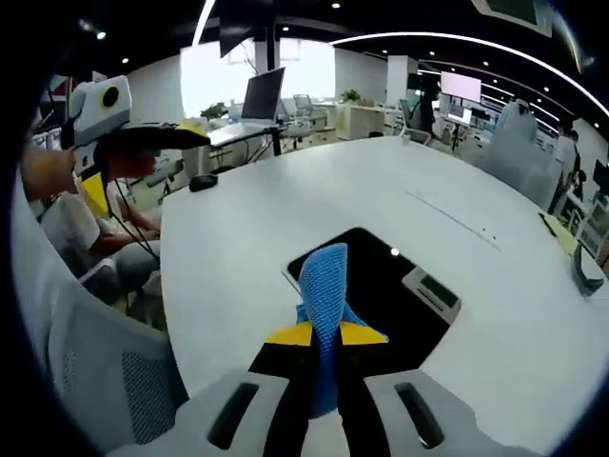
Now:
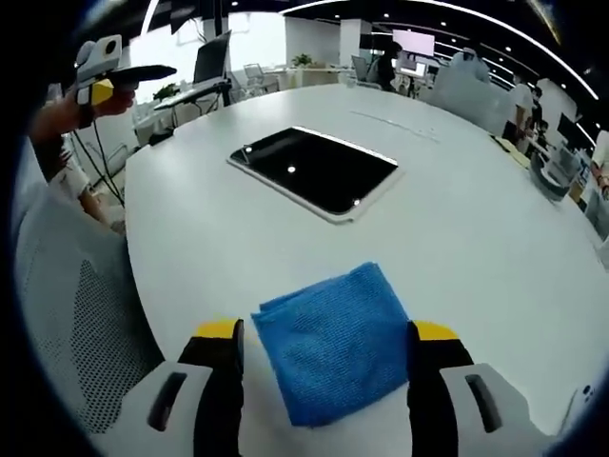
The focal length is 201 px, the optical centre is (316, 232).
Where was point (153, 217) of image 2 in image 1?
[197, 323]
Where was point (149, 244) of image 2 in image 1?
[196, 359]
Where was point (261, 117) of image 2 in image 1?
[315, 190]
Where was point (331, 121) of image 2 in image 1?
[393, 213]
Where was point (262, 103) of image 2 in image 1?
[315, 160]
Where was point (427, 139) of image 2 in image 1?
[485, 243]
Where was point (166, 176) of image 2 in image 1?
[207, 260]
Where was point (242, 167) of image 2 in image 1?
[298, 287]
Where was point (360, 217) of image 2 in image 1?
hidden
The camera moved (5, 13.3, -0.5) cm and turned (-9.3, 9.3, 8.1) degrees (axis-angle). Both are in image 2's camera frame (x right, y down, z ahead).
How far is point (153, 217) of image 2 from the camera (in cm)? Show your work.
Same point in image 1: (197, 323)
Lens distortion: too large to triangulate
Depth by eye ≈ 21.3 cm
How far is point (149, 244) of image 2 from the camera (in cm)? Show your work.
Same point in image 1: (196, 359)
Lens distortion: too large to triangulate
Depth by eye ≈ 18.3 cm
